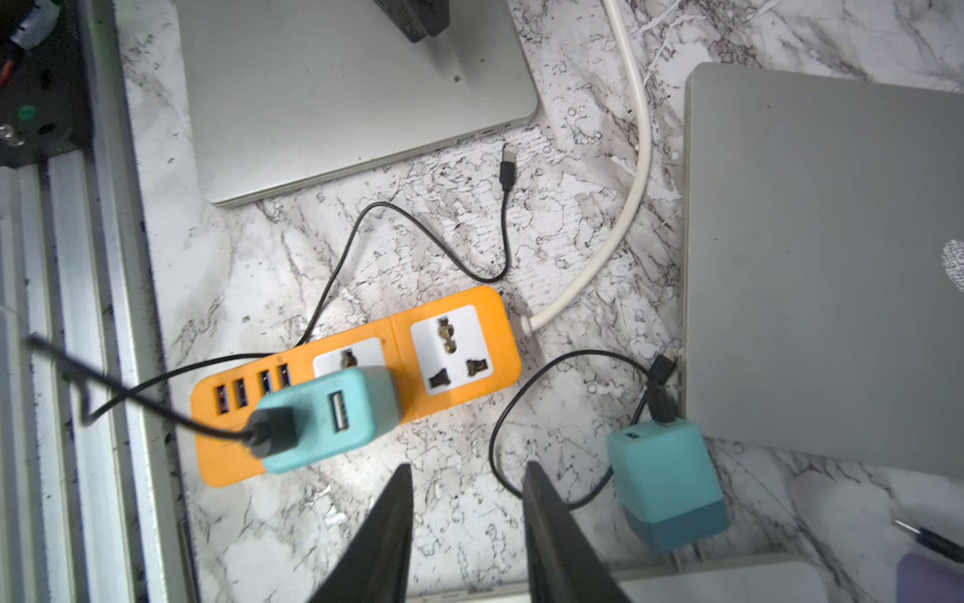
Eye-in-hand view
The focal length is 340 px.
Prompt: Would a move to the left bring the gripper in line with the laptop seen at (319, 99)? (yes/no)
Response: yes

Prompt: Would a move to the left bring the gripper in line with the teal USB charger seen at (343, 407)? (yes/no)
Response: yes

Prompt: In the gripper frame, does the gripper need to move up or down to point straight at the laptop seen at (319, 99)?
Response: Shift up.

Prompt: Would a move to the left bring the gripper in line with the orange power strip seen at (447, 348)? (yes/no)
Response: yes

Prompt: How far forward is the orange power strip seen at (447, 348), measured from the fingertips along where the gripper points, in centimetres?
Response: Still 7.7 cm.

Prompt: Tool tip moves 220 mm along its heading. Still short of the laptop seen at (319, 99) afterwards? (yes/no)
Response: no

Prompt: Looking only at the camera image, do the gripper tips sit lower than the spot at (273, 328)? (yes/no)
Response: Yes.

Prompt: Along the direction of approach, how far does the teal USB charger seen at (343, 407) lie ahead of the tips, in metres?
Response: About 0.027 m along the axis.

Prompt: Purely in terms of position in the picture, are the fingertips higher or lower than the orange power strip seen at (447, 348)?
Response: In the picture, the fingertips appear lower than the orange power strip seen at (447, 348).

